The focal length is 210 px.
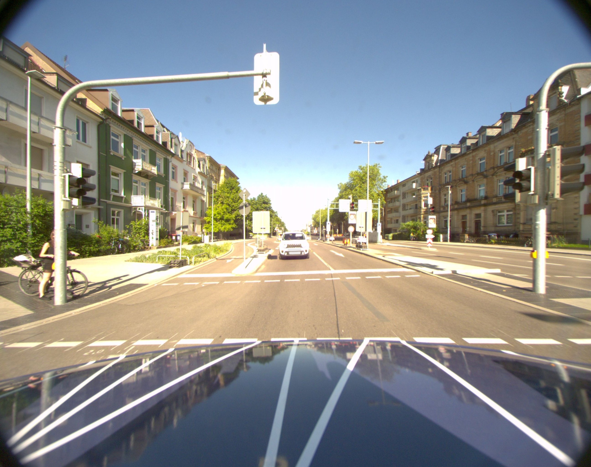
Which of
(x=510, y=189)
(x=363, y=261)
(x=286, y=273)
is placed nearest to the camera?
(x=510, y=189)

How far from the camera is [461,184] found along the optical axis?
110 ft

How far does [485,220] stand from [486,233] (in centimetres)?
183

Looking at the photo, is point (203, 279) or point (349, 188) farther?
point (349, 188)

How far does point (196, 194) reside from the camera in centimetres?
3460

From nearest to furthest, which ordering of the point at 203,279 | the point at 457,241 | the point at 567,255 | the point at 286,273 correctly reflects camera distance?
the point at 203,279, the point at 286,273, the point at 567,255, the point at 457,241

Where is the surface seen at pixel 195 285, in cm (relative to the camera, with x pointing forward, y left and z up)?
(721, 350, -171)

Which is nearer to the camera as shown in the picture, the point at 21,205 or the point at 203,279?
the point at 203,279

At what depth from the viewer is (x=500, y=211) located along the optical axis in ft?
91.7

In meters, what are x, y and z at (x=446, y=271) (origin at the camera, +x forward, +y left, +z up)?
(7.93, -5.72, -1.35)

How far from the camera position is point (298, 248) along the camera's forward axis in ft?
41.5

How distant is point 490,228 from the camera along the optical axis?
94.5 feet

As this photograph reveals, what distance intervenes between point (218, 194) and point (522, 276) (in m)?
40.5

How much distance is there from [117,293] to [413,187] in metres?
50.7

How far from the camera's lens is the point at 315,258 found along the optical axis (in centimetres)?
1311

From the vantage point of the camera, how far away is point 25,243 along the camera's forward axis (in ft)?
30.0

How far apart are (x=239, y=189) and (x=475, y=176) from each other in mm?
40162

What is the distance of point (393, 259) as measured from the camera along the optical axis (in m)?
11.5

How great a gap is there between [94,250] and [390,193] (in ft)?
191

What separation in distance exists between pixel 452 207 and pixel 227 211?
3985cm

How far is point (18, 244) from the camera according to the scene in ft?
29.8

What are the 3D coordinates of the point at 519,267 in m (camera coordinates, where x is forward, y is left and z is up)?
(9.65, -10.33, -1.49)

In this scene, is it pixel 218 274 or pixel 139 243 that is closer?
pixel 218 274
